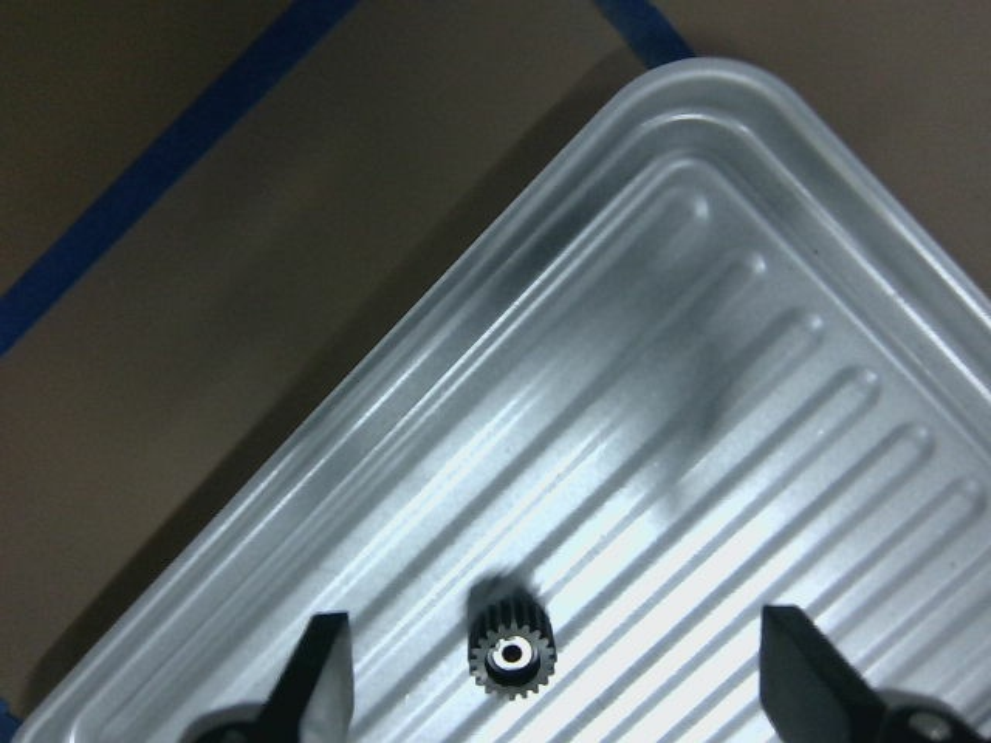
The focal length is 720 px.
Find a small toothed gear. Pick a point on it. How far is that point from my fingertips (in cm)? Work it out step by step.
Where the fingertips would meet: at (551, 630), depth ≈ 16.0 cm
Small toothed gear: at (511, 641), depth ≈ 17.5 cm
Forward = object depth - fingertip depth = 17.5 - 16.0 = 1.5 cm
Right of the fingertips ≈ -0.9 cm
Down from the fingertips ≈ 0.8 cm
Total distance = √(forward² + right² + down²) = √(1.5² + (-0.9)² + 0.8²) = 1.9 cm
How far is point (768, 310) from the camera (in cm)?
16.9
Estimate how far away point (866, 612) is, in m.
0.181
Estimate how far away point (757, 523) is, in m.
0.178
